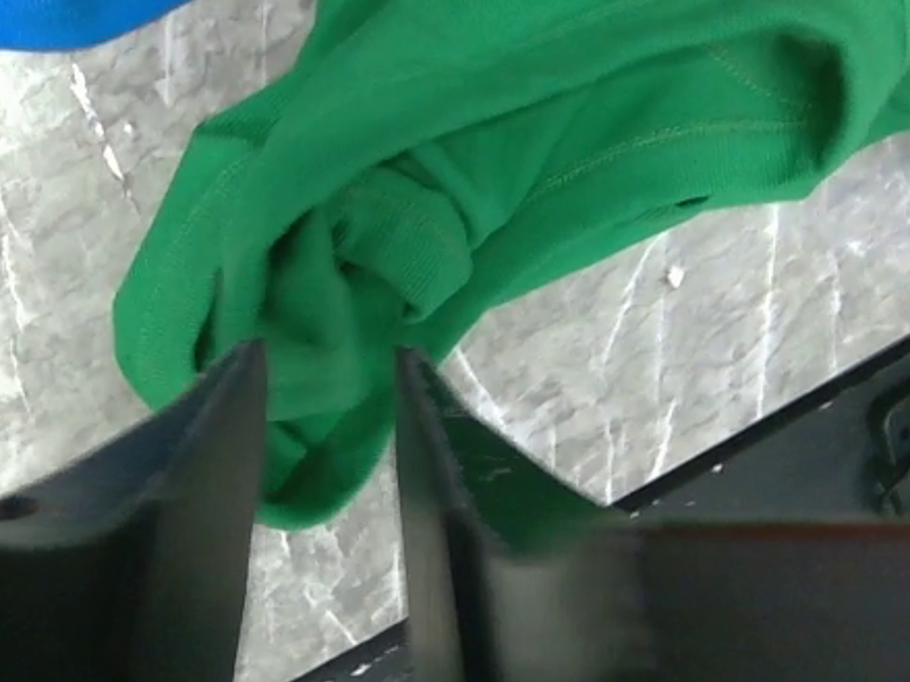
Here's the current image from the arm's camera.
[request] Compute the lateral displacement of the green cloth at x=635, y=11 from the center of the fingertips.
A: 76 mm left
B: 76 mm right
[reply] B
[request] tcp to the green cloth at x=635, y=11 along the approach axis, how far
A: 104 mm
B: 50 mm
[reply] A
